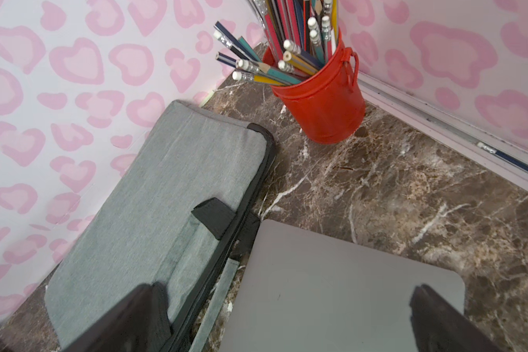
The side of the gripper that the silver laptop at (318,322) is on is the right.
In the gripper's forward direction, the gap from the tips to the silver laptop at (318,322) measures 9 centimeters.
